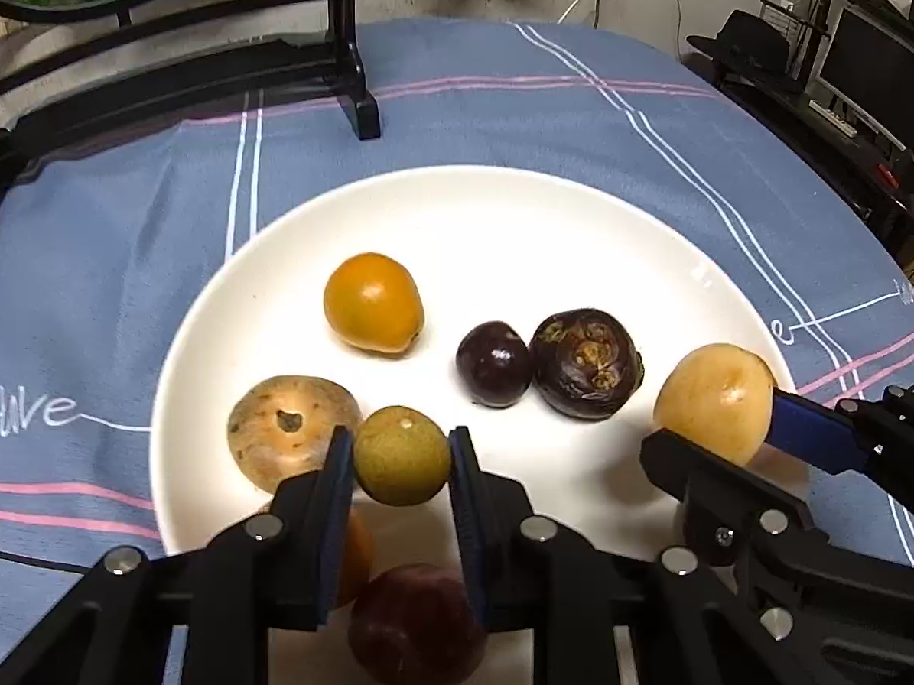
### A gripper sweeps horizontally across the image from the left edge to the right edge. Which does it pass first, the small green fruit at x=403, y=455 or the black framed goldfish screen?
the black framed goldfish screen

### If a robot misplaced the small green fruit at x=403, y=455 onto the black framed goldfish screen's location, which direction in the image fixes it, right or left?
right

